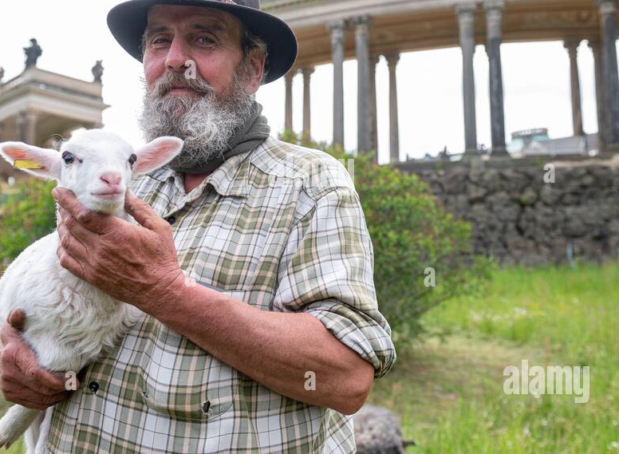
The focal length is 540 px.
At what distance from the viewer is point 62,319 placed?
174cm

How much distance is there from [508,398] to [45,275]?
20.0 ft

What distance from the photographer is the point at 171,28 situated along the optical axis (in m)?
2.17

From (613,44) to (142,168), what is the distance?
25.7 meters

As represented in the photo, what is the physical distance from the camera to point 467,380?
7713 millimetres

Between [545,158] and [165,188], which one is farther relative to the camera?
[545,158]

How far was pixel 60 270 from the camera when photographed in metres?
1.77

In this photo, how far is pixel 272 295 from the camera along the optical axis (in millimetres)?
1874

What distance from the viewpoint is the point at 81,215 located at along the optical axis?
158 cm

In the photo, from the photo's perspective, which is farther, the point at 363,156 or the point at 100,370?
the point at 363,156

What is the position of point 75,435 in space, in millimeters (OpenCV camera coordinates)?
(-779, 691, 1831)

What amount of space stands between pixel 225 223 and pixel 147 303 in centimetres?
44

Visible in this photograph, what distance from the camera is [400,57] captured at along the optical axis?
95.8 feet

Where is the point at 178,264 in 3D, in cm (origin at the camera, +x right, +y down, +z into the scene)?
(-40, 11, 168)

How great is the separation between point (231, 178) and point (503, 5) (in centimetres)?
2524

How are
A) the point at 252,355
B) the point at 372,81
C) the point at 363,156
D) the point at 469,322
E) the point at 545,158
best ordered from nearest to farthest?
1. the point at 252,355
2. the point at 363,156
3. the point at 469,322
4. the point at 545,158
5. the point at 372,81

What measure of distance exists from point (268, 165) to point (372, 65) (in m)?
27.9

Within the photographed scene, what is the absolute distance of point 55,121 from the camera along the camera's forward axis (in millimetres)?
28433

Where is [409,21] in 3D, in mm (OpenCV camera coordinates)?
(4868, -9994, 26174)

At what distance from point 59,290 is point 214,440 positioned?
0.68 m

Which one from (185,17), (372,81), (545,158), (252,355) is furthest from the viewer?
(372,81)

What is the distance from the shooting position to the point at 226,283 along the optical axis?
1856 millimetres
